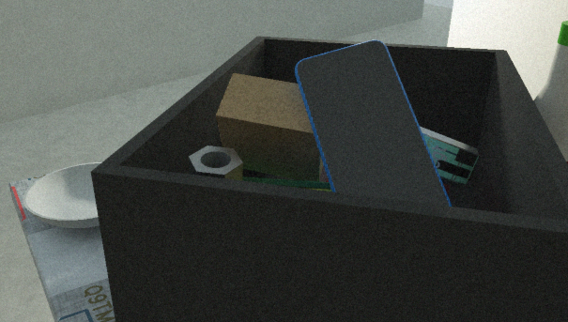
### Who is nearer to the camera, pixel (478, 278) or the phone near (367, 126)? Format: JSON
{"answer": "pixel (478, 278)"}

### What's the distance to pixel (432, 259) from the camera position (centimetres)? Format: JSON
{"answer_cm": 31.3}

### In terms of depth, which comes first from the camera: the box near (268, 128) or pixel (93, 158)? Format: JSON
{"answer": "box near (268, 128)"}

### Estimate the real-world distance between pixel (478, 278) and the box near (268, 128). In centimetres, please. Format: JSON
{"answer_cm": 19.4}

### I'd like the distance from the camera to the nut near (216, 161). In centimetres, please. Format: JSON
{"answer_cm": 44.4}

